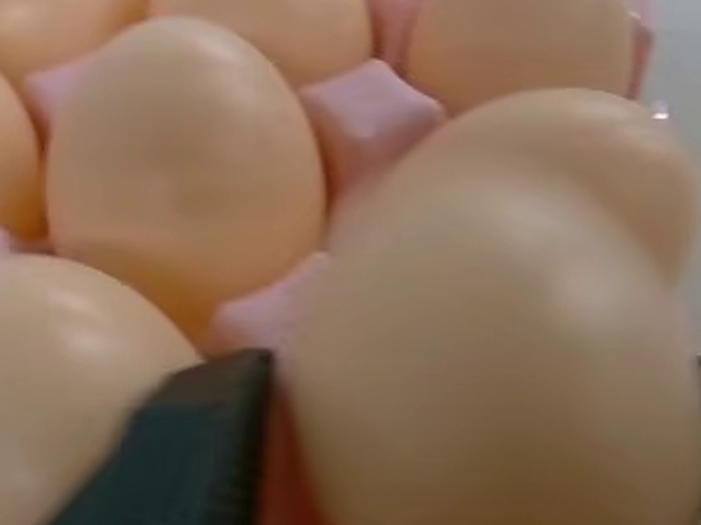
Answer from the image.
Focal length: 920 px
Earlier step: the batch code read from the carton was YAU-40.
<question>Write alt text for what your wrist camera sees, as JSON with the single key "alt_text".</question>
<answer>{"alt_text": "Close-up of light brown eggs in a pink carton, with a dark gripper finger at the bottom and a blurry egg in the foreground."}</answer>
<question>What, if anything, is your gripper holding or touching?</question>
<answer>It appears to be holding the blurry egg closest to the camera, at the lower right.</answer>
<question>Which one is more distant from the lens: the spot at (33, 291) or the spot at (425, 91)?</question>
<answer>spot at (425, 91)</answer>
<question>What is the distance between the camera and the egg at pixel (500, 405) (cm)? Just the number.</question>
<answer>7.5</answer>
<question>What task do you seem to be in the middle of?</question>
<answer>I seem to be picking up an egg from a carton or placing one into it.</answer>
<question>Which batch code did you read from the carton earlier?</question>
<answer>The batch code I read earlier was YAU-40.</answer>
<question>Estimate, in the real 3D scene, the distance from the spot at (56, 389) to the spot at (463, 382). Measure in cm. Just the number.</question>
<answer>4.1</answer>
<question>Say how far the egg at pixel (500, 405) is from the spot at (124, 193). Measure in cm. Just the number.</question>
<answer>6.3</answer>
